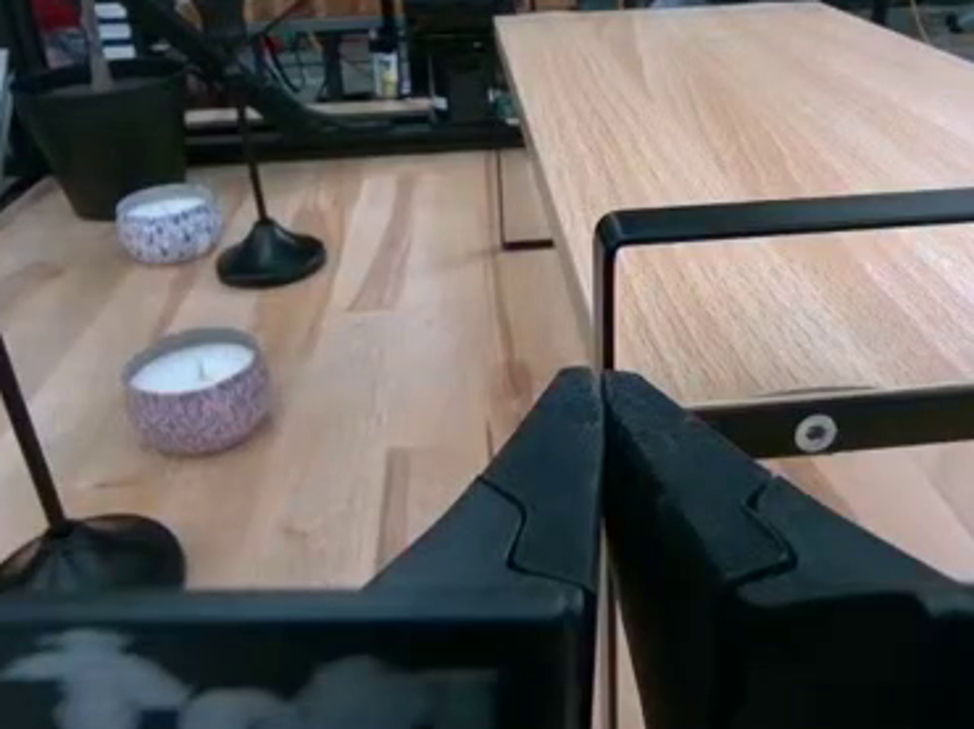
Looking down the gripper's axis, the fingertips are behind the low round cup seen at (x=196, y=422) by 8.9 in.
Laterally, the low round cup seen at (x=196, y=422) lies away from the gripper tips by 6.1 in left.
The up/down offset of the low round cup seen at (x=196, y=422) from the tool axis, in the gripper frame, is 5.2 in down.
